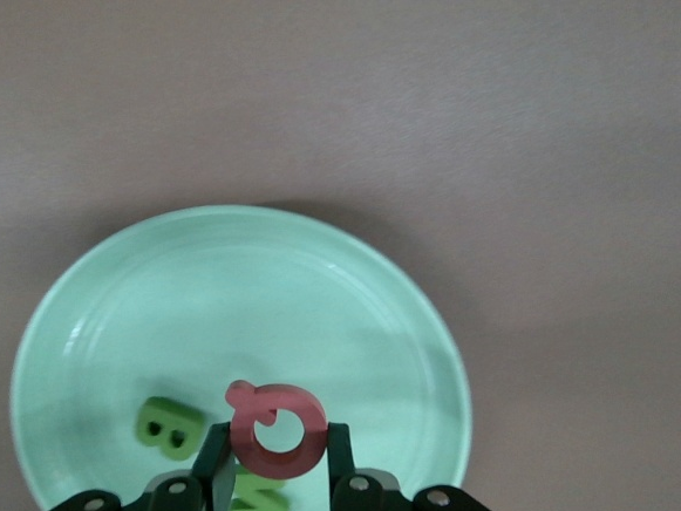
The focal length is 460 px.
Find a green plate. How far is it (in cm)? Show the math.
Location: (197, 299)
Opposite edges: (16, 361), (455, 346)
Apparent size = √((455 − 16)² + (361 − 346)²) = 439 px
Real size ≈ 18.1 cm
Distance from the camera = focal length × real size ÷ apparent size = 460 × 18.1 ÷ 439 = 19.0 cm
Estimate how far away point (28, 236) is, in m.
0.204
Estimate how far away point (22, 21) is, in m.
0.184
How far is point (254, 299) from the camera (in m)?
0.204
